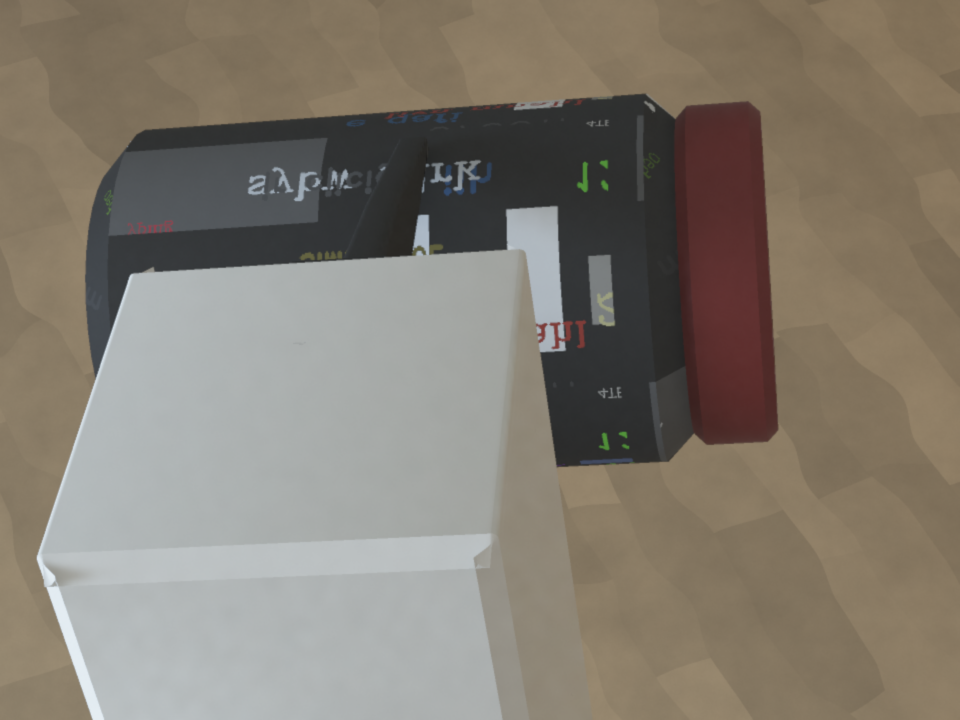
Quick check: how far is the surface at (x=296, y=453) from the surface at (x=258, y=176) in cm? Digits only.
12.4
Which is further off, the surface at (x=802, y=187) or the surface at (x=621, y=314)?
surface at (x=802, y=187)
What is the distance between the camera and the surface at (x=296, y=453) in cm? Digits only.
26.7
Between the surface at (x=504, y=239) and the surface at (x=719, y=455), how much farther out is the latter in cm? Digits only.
149.3
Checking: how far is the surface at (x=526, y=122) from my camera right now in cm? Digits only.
38.3
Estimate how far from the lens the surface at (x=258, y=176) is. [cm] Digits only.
38.2
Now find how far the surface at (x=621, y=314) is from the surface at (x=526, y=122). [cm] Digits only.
4.1
